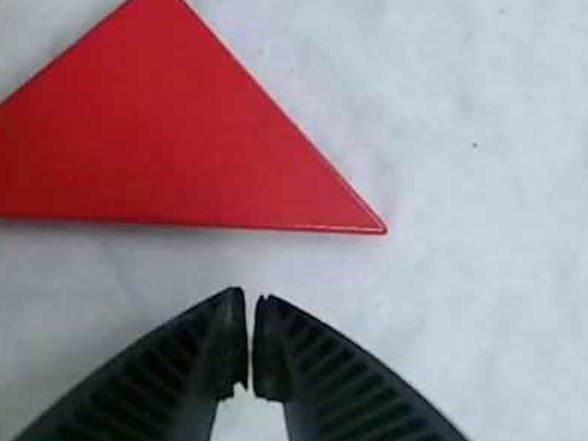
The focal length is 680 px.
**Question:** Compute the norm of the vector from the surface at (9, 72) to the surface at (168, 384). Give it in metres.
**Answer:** 0.072 meters

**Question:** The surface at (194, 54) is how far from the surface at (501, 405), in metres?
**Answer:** 0.097 meters

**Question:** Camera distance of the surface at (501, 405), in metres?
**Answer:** 0.149 meters

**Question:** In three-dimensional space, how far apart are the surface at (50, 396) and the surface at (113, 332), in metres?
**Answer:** 0.017 meters

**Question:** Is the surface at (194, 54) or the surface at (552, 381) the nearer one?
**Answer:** The surface at (194, 54)

